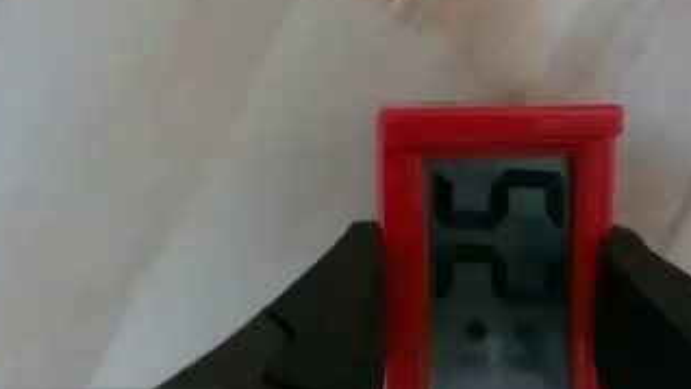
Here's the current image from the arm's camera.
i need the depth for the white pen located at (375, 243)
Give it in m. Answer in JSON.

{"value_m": null}

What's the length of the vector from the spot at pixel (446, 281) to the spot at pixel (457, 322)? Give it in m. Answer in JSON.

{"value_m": 0.006}

